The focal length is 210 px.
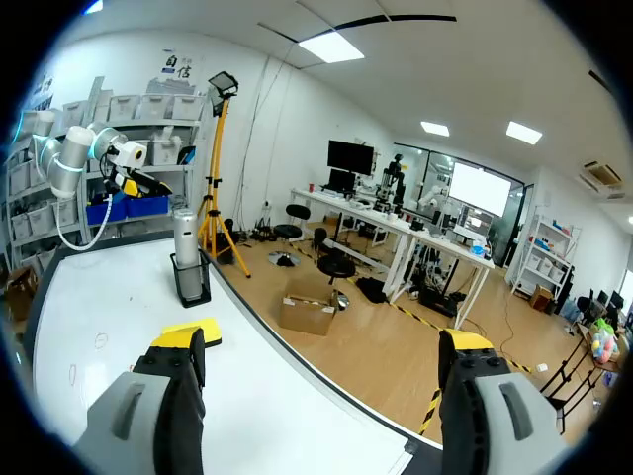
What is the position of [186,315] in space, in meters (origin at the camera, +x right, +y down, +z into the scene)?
(-0.279, 0.150, 0.345)

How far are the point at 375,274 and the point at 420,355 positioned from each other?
4.166 ft

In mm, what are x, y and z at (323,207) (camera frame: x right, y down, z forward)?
(38, -677, 4013)

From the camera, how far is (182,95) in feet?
3.73

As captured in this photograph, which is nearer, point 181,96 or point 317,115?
point 181,96

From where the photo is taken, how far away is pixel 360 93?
9.971 feet

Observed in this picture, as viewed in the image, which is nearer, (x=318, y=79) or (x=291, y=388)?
(x=291, y=388)

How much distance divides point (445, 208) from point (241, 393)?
9.368 feet

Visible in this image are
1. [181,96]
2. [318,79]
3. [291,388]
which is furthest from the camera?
[318,79]

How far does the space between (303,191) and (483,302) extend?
9.453ft

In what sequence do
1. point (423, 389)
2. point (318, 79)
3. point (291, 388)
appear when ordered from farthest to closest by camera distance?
point (318, 79), point (423, 389), point (291, 388)

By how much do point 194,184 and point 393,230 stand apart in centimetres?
217.9

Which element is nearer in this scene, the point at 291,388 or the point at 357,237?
the point at 291,388

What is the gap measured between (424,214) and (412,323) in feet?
6.33

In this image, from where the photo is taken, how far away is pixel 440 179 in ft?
15.60

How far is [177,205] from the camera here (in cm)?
168.3

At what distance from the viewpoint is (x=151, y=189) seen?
0.39 meters

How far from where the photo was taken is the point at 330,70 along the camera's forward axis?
2.35 m

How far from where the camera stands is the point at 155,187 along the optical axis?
1.303ft

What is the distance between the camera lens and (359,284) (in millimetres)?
2109

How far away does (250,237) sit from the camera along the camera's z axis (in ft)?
9.02

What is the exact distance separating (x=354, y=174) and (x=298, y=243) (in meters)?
1.22

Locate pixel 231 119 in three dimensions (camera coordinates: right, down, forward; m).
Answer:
(-1.102, -1.504, 2.061)
